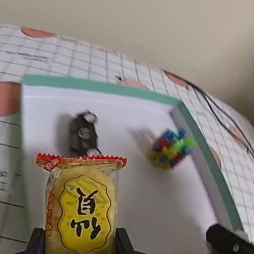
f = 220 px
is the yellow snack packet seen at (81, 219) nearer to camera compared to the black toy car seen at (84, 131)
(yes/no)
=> yes
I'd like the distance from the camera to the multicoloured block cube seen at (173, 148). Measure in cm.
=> 23.6 cm or so.
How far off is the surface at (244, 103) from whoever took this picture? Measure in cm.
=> Roughly 58.3 cm from the viewpoint.
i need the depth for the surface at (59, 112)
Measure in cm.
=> Somewhere near 24.5 cm.
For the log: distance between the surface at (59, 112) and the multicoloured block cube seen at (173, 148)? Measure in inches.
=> About 5.2 in.
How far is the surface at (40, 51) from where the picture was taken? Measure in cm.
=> Looks like 32.9 cm.
